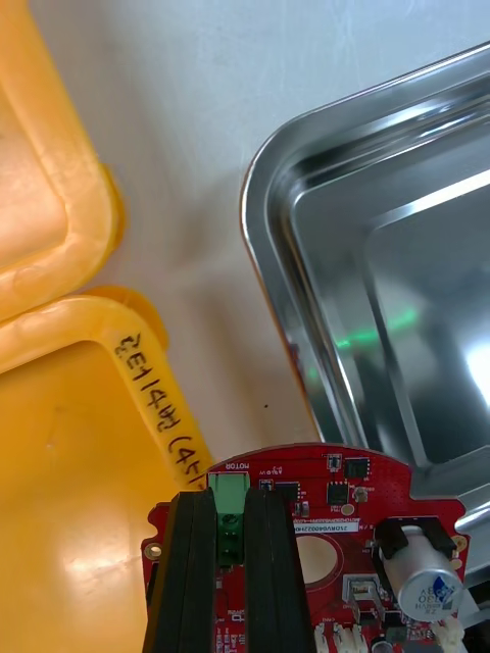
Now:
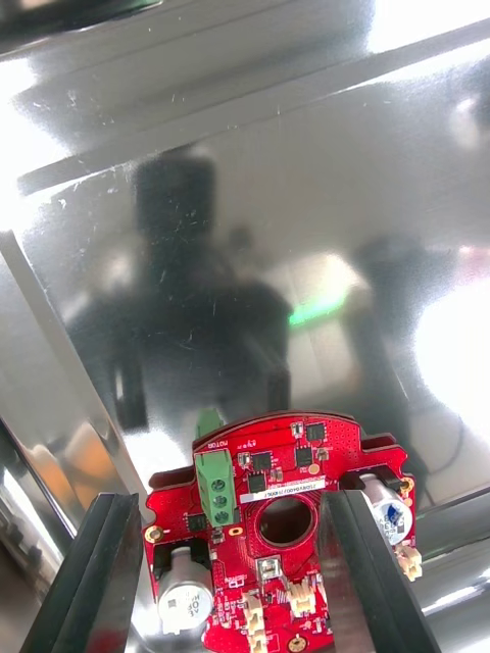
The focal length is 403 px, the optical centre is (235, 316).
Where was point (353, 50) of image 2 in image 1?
out of view
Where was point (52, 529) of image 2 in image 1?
[354, 420]
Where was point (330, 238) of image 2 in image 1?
out of view
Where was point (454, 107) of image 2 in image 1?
out of view
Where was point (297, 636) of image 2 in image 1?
out of view
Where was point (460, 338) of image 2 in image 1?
out of view
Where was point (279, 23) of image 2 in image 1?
out of view
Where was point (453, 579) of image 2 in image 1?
out of view
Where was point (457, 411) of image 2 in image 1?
out of view
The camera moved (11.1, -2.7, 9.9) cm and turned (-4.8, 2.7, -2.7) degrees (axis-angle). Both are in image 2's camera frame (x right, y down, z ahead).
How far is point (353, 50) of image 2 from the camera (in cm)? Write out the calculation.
Match in image 1: out of view, so can't triangulate
Depth: about 9.8 cm
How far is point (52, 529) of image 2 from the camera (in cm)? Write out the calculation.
Match in image 1: (354, 420)
Lens distortion: small
Corrected for the turn = (354, 420) rotated by (4.8, -2.7, 2.7) degrees = (328, 388)
Disparity in x = 328 - 52 = 276 px
Pixels from centre = 328 - 235 = 93 px
Depth = (focal length * move right - pixels from centre * move ahead) / disparity = (403 * 11.1 - 93 * 9.9) / 276 = (4473.3 - 920.7) / 276 = 3552.6 / 276 = 12.9 cm
